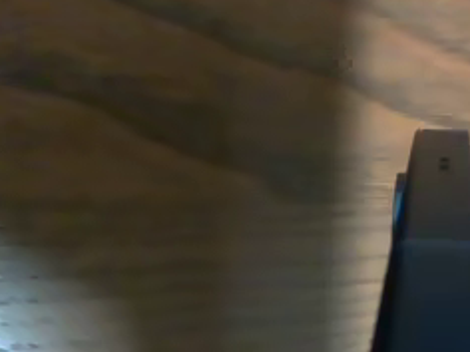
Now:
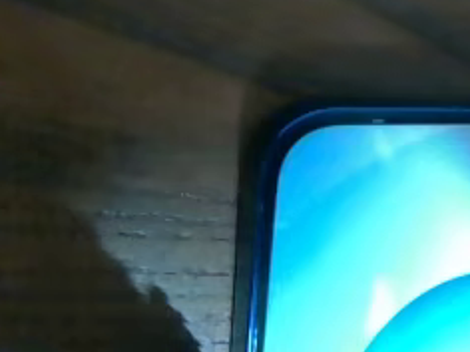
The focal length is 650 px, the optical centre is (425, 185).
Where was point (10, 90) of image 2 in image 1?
out of view
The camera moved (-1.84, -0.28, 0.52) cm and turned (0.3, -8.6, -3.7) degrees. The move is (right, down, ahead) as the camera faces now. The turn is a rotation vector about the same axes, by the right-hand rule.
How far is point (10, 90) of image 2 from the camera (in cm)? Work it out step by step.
Match in image 1: out of view, so can't triangulate
Depth ≈ 6.9 cm
